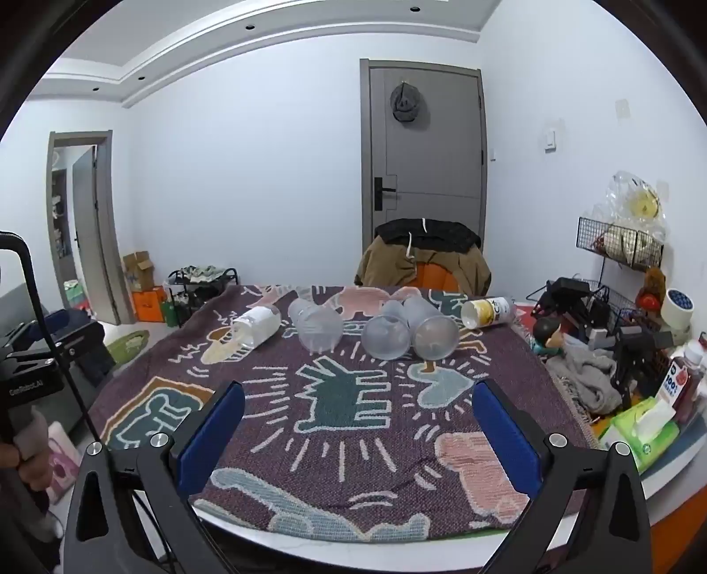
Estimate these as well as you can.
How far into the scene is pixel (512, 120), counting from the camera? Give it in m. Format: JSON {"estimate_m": 1.09}
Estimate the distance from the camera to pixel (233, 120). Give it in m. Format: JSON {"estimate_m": 1.59}
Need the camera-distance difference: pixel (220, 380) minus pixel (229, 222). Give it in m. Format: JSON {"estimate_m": -1.51}
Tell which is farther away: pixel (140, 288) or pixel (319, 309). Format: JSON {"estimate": "pixel (140, 288)"}
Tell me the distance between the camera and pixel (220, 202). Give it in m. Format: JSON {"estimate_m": 1.86}
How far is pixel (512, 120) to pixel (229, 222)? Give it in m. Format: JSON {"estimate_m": 2.10}
